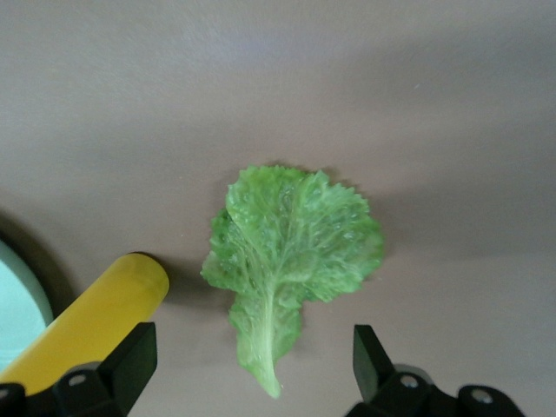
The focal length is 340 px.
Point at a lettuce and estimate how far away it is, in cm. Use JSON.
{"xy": [296, 238], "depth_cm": 21.9}
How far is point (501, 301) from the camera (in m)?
0.235
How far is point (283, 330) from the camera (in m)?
0.251
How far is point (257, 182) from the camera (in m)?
0.204
